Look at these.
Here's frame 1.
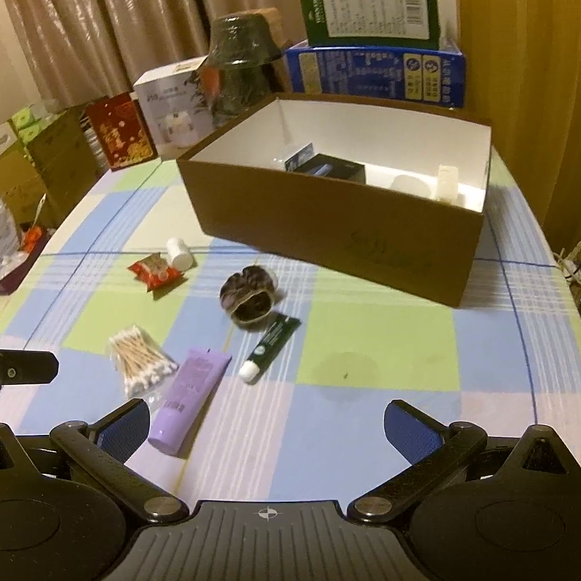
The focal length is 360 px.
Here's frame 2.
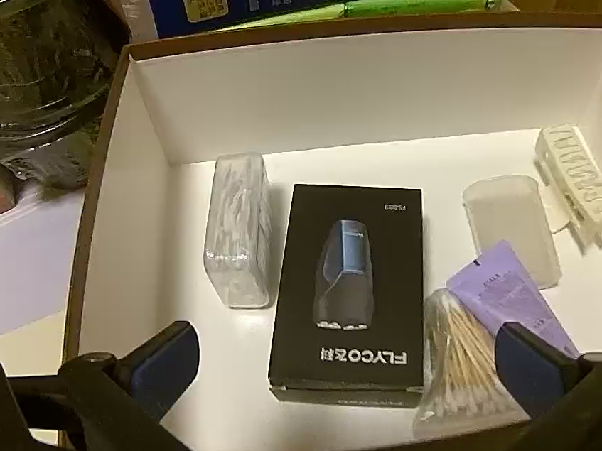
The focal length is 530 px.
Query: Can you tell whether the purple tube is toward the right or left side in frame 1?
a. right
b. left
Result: b
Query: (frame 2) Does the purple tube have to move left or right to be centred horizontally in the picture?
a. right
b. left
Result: b
